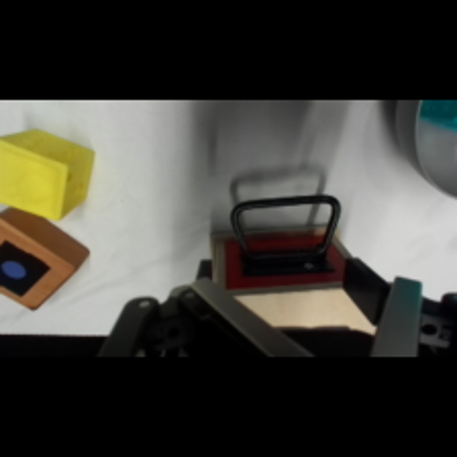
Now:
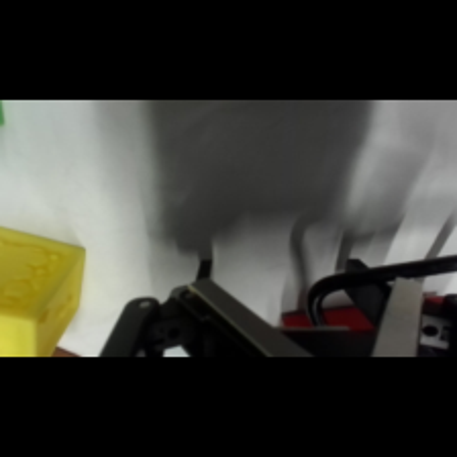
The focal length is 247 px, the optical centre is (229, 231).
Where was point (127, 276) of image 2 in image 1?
[119, 175]
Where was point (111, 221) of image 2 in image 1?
[112, 132]
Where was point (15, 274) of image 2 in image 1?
[55, 150]
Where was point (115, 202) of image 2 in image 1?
[115, 119]
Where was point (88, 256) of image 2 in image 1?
[96, 157]
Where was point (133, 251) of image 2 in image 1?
[124, 156]
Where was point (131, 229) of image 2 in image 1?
[124, 139]
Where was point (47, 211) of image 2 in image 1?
[74, 122]
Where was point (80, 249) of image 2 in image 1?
[91, 151]
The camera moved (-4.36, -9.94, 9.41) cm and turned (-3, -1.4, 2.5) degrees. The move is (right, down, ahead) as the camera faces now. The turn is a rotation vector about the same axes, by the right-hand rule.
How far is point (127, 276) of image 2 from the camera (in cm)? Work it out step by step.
Match in image 1: (119, 175)
Lens distortion: small
Corrected for the turn = (119, 175) rotated by (3, 1.4, -2.5) degrees = (122, 167)
Disparity in y = 167 − 276 = -109 px
Pixels from centre = 167 − 231 = -64 px
Depth = (focal length × move down − pixels from centre × move ahead) / disparity = (247 × (-9.94) − (-64) × 9.41) / (-109) = (-2455.18 − (-602.24)) / (-109) = -1852.94 / (-109) = 17.0 cm
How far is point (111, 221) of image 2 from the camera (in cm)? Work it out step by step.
Match in image 1: (112, 132)
Lens distortion: small
Corrected for the turn = (112, 132) rotated by (3, 1.4, -2.5) degrees = (112, 123)
Disparity in y = 123 − 221 = -98 px
Pixels from centre = 123 − 231 = -108 px
Depth = (focal length × move down − pixels from centre × move ahead) / disparity = (247 × (-9.94) − (-108) × 9.41) / (-98) = (-2455.18 − (-1016.28)) / (-98) = -1438.9 / (-98) = 14.7 cm
